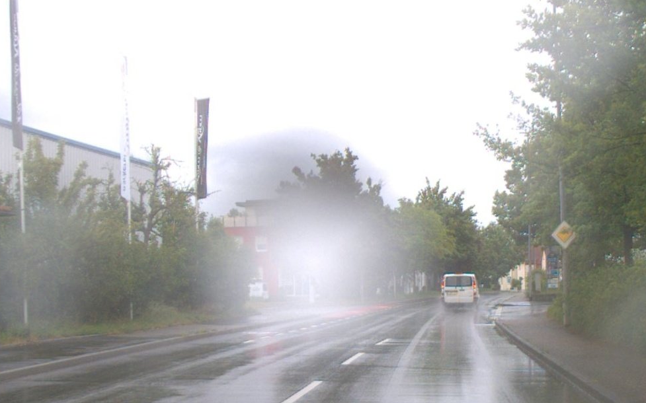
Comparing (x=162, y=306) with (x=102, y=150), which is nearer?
(x=162, y=306)

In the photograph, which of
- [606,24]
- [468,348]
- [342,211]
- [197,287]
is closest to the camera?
[606,24]

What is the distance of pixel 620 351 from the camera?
1990cm

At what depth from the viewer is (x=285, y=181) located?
71.3 m

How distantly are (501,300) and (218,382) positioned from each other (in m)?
11.9

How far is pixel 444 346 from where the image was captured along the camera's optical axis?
52.7 meters

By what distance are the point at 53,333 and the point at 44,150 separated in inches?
231

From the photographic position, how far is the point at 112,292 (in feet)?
97.1

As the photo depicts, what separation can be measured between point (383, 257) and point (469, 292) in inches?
876

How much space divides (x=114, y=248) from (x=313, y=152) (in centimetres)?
4013

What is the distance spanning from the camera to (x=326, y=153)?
6998cm

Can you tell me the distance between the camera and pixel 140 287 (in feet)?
106

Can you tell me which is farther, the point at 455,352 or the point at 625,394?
the point at 455,352

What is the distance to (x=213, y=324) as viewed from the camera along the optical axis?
1338 inches

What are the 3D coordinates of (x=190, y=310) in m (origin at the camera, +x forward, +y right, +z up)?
(37.63, -4.56, -3.61)

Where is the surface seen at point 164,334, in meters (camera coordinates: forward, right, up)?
(27.43, -3.99, -3.23)

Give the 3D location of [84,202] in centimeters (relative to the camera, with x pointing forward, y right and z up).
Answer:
(3128, -672, -5)

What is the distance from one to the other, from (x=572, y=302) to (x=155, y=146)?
14.9m

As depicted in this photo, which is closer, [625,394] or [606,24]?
[625,394]

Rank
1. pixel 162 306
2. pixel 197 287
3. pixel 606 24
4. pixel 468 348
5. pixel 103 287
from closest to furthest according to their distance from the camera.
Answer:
1. pixel 606 24
2. pixel 103 287
3. pixel 162 306
4. pixel 197 287
5. pixel 468 348

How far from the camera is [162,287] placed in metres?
33.7

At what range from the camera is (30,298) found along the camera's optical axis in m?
25.3

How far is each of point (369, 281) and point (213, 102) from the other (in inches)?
1361
